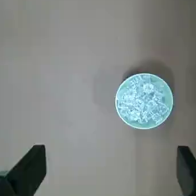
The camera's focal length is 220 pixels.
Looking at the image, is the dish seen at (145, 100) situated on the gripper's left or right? right
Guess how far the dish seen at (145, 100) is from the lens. 21.0 inches
